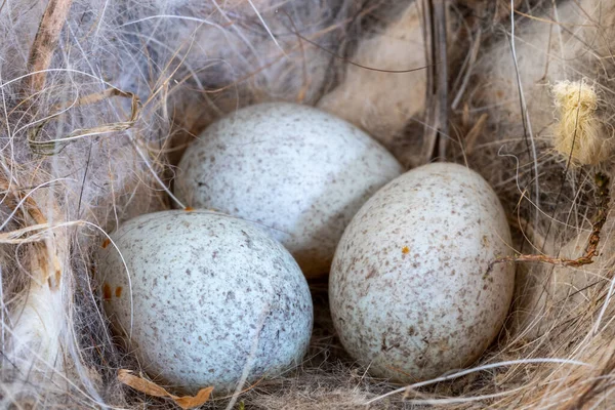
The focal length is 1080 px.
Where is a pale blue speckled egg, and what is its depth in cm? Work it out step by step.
Position in the image: (204, 298)
Opposite edges: (99, 257), (309, 339)
Apparent size = √((309 − 99)² + (339 − 257)²) = 225 px
True size ≈ 1.9 cm
Depth = focal length × true size ÷ apparent size = 1080 × 1.9 ÷ 225 = 9.1 cm
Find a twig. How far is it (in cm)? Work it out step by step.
Position in the image: (590, 240)
Opposite edges: (485, 275), (610, 199)
Apparent size = √((610 − 485)² + (275 − 199)²) = 146 px
True size ≈ 1.2 cm
Depth = focal length × true size ÷ apparent size = 1080 × 1.2 ÷ 146 = 8.9 cm
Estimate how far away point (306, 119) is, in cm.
10.7
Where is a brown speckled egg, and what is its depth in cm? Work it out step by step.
Position in the image: (287, 174)
Opposite edges: (182, 158), (396, 176)
Apparent size = √((396 − 182)² + (176 − 158)²) = 215 px
True size ≈ 2.1 cm
Depth = focal length × true size ÷ apparent size = 1080 × 2.1 ÷ 215 = 10.5 cm
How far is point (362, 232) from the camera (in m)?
0.096
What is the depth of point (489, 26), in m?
0.111
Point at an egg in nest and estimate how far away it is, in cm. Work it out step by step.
Position in the image: (423, 274)
Opposite edges: (384, 376), (462, 167)
Apparent size = √((462 − 384)² + (376 − 167)²) = 223 px
True size ≈ 1.9 cm
Depth = focal length × true size ÷ apparent size = 1080 × 1.9 ÷ 223 = 9.2 cm
